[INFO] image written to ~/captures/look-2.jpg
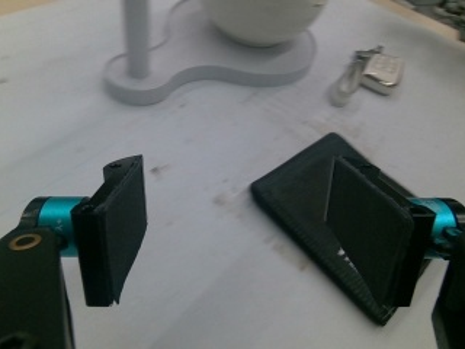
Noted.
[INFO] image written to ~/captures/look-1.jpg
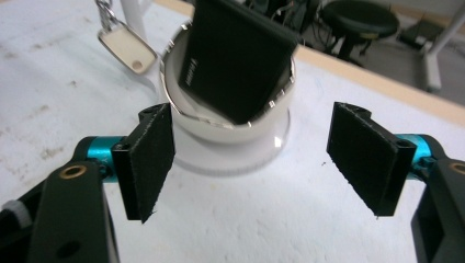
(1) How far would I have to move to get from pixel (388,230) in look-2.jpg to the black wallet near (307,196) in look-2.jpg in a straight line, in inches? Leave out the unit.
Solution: 5.8
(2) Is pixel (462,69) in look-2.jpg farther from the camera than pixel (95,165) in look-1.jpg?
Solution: yep
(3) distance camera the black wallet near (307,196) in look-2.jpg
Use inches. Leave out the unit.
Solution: 9.0
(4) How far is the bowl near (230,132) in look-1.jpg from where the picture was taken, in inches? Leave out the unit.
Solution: 8.3
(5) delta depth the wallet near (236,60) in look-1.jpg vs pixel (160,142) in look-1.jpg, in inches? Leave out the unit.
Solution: 4.4
